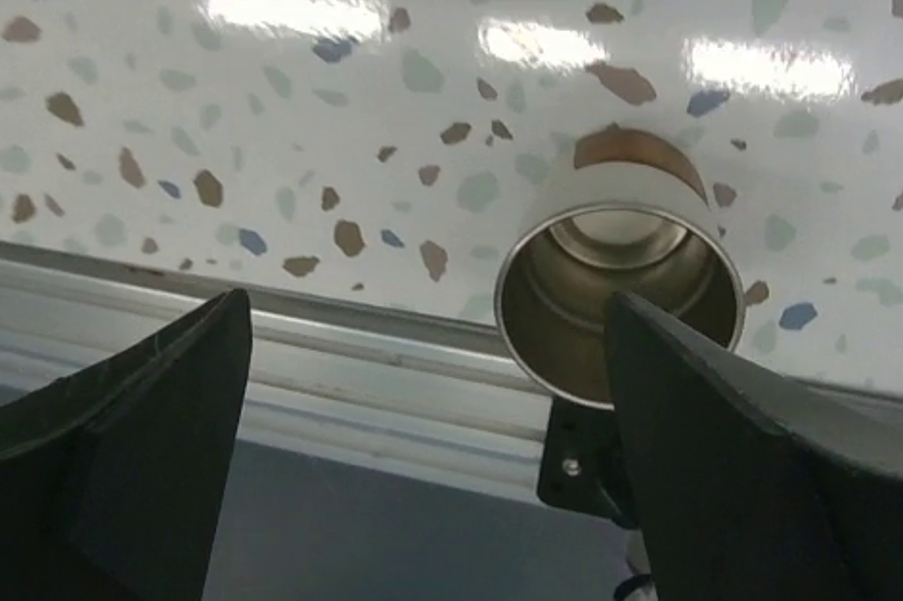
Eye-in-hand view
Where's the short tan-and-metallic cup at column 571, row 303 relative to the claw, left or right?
right
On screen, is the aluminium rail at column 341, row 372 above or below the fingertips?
below
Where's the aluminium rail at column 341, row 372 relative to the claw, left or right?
left
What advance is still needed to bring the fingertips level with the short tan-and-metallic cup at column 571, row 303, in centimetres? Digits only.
8.2
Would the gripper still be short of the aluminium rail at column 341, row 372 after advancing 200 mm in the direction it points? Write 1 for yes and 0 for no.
0
